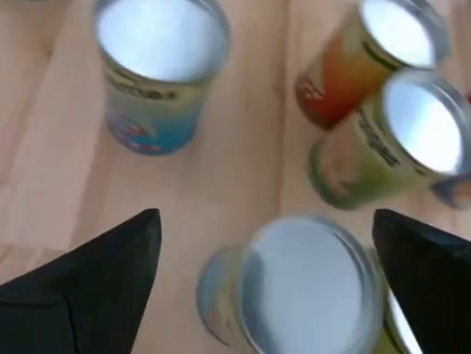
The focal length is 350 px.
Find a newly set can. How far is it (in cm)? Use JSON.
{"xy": [406, 143], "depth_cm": 19.4}
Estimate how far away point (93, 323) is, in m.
0.07
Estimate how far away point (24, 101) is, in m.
0.24
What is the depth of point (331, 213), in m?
0.28
